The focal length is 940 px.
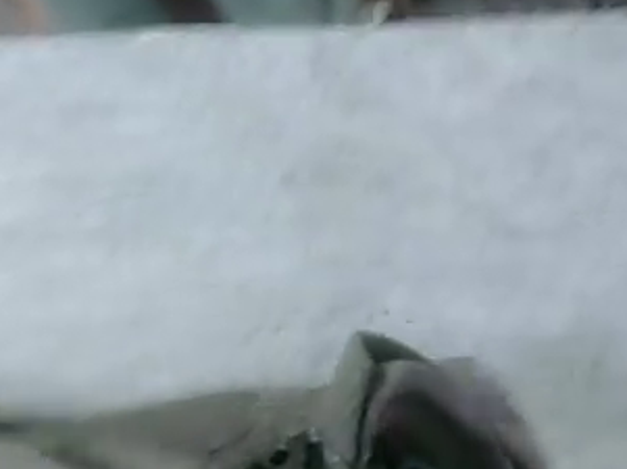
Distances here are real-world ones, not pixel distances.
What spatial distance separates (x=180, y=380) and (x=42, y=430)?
4.6 centimetres

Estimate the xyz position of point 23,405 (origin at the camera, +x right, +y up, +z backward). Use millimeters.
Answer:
(-98, -58, -328)

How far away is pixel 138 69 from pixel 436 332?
0.526 feet

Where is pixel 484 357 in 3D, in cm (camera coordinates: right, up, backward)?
(5.5, -4.0, -30.2)

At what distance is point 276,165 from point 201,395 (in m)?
0.09

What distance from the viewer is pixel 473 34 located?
35.6 cm

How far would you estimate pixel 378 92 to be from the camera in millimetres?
353

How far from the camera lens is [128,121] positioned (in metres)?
0.37

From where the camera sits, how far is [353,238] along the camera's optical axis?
0.33 m

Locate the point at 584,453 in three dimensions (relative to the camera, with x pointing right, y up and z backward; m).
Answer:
(0.083, -0.067, -0.282)

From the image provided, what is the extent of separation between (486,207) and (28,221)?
16.8 centimetres

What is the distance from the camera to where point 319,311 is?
12.63 inches

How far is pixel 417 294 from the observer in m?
0.32

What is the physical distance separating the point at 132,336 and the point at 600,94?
0.18 m

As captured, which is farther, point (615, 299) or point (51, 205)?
point (51, 205)

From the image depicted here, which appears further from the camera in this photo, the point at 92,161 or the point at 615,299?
the point at 92,161

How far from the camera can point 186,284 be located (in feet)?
1.10

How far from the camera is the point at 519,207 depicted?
1.057ft

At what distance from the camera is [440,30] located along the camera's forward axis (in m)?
0.36

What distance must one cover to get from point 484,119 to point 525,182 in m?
0.03
